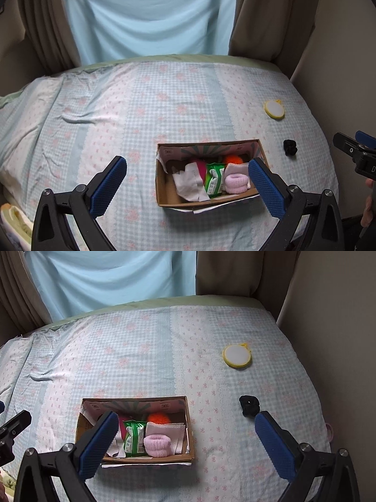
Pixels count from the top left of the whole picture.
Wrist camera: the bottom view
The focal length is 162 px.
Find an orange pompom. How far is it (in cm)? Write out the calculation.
Position in the image: (158, 418)
Edges: (147, 418), (169, 418)
Span in pixels = 169 - 147 = 22 px
True span ≈ 6.2 cm
Depth = focal length × true span / span in pixels = 162 × 6.2 / 22 = 45.7 cm
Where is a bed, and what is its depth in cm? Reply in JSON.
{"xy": [138, 355], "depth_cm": 62.6}
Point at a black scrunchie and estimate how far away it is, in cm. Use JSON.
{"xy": [249, 405], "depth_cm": 45.4}
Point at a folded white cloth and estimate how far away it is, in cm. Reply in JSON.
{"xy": [166, 428], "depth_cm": 41.1}
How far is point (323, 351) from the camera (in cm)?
56.1
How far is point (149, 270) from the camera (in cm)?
91.2
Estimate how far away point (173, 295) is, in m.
1.10
